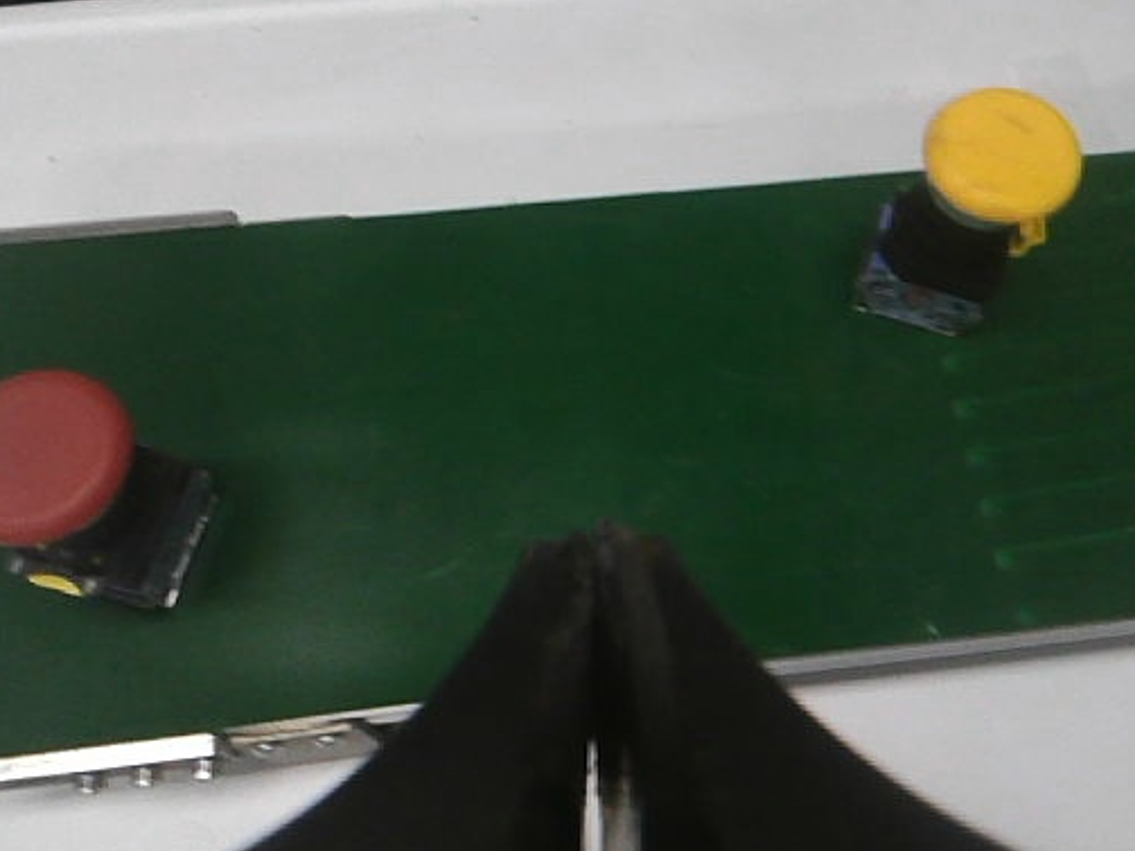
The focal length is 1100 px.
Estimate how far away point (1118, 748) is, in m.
0.354
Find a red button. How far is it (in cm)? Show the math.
Position in the image: (41, 443)
Opposite edges: (38, 371), (38, 542)
Size in the image = 542 - 371 = 171 px
Actual size: about 4.1 cm
Depth = focal length * actual size / size in the image = 1100 * 4.1 / 171 = 26.4 cm
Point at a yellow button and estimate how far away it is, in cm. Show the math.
Position in the image: (1000, 150)
Opposite edges: (926, 155), (1081, 155)
Size in the image = 1081 - 926 = 155 px
Actual size: about 3.8 cm
Depth = focal length * actual size / size in the image = 1100 * 3.8 / 155 = 27.0 cm
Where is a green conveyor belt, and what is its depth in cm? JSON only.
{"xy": [414, 396], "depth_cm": 32.0}
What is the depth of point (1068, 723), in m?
0.357
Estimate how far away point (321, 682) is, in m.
0.286
